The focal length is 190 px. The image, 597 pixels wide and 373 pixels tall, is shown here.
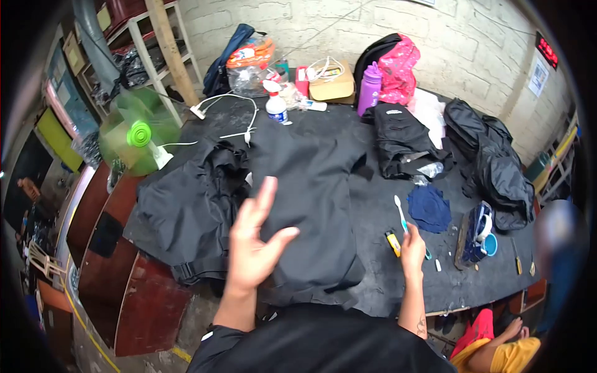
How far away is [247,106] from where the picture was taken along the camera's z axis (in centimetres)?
84.7

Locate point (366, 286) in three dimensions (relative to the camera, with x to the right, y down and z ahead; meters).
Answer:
(0.184, 0.260, 0.420)

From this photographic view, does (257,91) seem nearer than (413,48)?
No

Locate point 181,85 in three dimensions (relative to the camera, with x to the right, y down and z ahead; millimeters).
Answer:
(-673, -593, 878)

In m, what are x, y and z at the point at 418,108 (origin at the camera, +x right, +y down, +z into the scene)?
(0.559, -0.349, 0.677)

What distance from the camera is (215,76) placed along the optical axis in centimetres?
78.7

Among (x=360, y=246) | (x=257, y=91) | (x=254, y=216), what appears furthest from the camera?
(x=257, y=91)

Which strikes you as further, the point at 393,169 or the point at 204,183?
the point at 393,169

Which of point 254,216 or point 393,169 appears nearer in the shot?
point 254,216

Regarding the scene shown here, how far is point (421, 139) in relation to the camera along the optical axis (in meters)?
0.521

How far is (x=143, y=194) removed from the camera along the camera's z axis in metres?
0.333

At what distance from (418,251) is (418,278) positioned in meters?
0.066

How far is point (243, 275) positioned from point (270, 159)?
0.156 meters

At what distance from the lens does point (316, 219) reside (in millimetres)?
271

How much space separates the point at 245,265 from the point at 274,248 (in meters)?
0.043

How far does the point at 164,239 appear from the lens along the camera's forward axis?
33.0 cm

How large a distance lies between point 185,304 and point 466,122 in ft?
6.272

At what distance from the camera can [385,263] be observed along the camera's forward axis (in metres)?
0.450

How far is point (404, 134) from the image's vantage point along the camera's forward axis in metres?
0.543

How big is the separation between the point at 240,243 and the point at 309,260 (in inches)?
3.74

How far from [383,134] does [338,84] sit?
33.2 centimetres

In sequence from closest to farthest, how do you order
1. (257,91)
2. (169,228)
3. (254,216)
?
(254,216) → (169,228) → (257,91)

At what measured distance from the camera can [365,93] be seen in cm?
66.1
